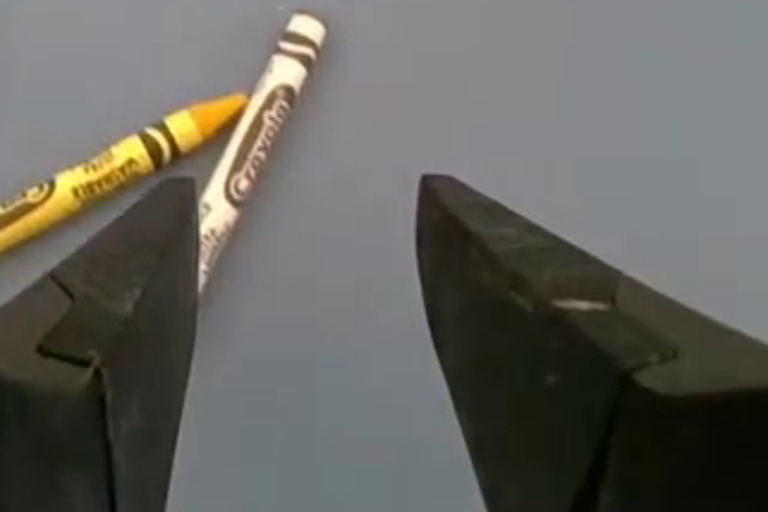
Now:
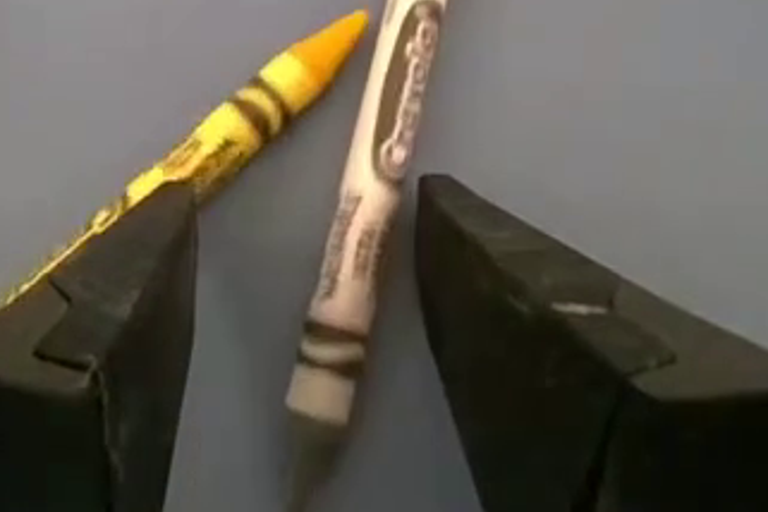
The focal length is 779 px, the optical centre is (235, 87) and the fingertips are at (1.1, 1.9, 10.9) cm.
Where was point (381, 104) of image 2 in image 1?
[238, 150]
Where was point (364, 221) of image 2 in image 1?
[209, 225]
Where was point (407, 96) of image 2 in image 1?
[258, 147]
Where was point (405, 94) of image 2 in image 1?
[256, 145]
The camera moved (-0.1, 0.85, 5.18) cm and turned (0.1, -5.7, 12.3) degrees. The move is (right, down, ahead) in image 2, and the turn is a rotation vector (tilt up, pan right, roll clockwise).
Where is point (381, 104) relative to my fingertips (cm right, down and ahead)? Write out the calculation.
Match in image 1: (238, 150)
Lens distortion: small
Corrected for the turn = (238, 150) rotated by (-0.1, 5.7, -12.3) degrees = (329, 141)
Shift in x = 329 - 381 = -52 px
Pixels from centre = 329 - 235 = 94 px
Depth = (focal length * move right - pixels from centre * move ahead) / shift = (779 * (-0.1) - 94 * 5.18) / (-52) = (-77.9 - 486.92) / (-52) = -564.82 / (-52) = 10.9 cm
Right of the camera = (x - centre x) * depth / focal length = (381 - 235) * 10.9 / 779 = 2.0 cm
Down from the camera = (y - centre y) * depth / focal length = (104 - 87) * 10.9 / 779 = 0.2 cm
From the fingertips = (right, down, depth) - fingertips = (2.0, 0.2, 10.9) - (1.1, 1.9, 10.9) = (0.9, -1.7, 0.0) cm
Between the fingers? maybe
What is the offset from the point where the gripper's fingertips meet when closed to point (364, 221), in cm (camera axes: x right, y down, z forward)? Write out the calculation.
Match in image 1: (209, 225)
Lens distortion: small
Corrected for the turn = (209, 225) rotated by (-0.1, 5.7, -12.3) degrees = (316, 221)
Shift in x = 316 - 364 = -48 px
Pixels from centre = 316 - 235 = 81 px
Depth = (focal length * move right - pixels from centre * move ahead) / shift = (779 * (-0.1) - 81 * 5.18) / (-48) = (-77.9 - 419.58) / (-48) = -497.48 / (-48) = 10.4 cm
Right of the camera = (x - centre x) * depth / focal length = (364 - 235) * 10.4 / 779 = 1.7 cm
Down from the camera = (y - centre y) * depth / focal length = (221 - 87) * 10.4 / 779 = 1.8 cm
From the fingertips = (right, down, depth) - fingertips = (1.7, 1.8, 10.4) - (1.1, 1.9, 10.9) = (0.6, -0.1, -0.5) cm
Between the fingers? yes
